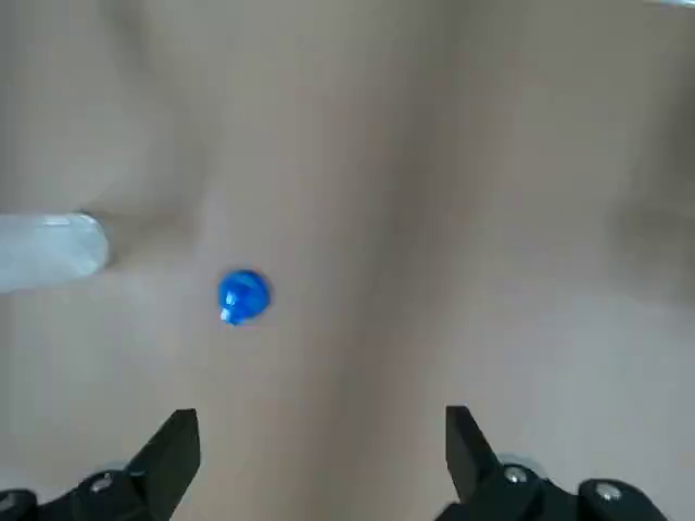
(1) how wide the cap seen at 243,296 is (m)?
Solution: 0.067
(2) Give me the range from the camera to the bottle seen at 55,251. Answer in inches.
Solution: 19.1
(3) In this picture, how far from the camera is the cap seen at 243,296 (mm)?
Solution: 538
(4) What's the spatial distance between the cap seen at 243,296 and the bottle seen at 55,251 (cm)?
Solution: 22.0
